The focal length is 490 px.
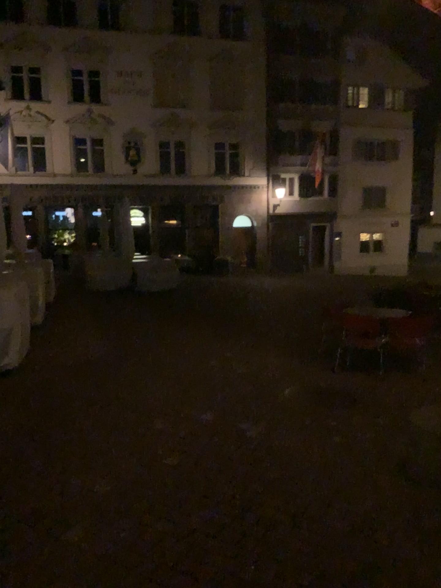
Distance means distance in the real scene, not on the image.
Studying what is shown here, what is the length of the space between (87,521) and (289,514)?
1115 millimetres

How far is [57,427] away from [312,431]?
205cm

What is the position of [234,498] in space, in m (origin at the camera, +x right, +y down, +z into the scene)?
(0.09, 1.26, 2.93)

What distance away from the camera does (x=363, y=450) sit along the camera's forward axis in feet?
12.2

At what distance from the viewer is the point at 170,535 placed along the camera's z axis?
2529 mm

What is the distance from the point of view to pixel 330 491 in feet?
10.1

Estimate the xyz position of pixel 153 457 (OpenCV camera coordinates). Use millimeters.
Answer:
(-458, 1182, 3420)

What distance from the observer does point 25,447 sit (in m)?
3.46

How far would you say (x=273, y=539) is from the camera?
2539mm

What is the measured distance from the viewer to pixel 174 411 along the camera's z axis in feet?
14.2

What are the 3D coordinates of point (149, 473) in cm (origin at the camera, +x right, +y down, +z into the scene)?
(-46, 120, 318)

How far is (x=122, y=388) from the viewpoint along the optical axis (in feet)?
15.9

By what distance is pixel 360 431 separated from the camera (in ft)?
13.3

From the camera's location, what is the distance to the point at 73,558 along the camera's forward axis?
2322 mm
